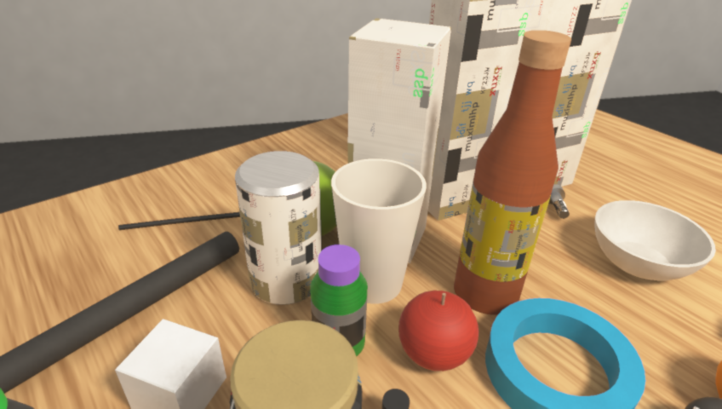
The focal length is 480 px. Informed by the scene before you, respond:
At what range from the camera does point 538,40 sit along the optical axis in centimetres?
30.8

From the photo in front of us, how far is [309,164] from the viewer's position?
38.8 cm

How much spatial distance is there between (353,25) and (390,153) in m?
2.278

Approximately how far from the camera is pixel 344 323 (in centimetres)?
35.4

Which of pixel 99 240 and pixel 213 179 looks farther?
pixel 213 179

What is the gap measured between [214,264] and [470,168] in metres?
0.277

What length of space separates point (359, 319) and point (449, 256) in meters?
0.159

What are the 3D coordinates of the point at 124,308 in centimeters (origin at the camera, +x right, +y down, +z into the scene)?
(-19.3, 8.4, 39.3)

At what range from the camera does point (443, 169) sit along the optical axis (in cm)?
50.1

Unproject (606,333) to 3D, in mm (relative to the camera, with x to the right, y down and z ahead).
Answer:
(192, 101, 378)

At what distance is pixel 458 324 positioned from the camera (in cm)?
34.7

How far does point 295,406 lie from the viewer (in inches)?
8.18

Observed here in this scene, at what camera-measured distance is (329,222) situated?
0.472 m

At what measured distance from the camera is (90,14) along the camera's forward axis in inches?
87.24

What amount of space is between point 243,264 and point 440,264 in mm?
193

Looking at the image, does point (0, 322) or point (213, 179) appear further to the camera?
point (213, 179)
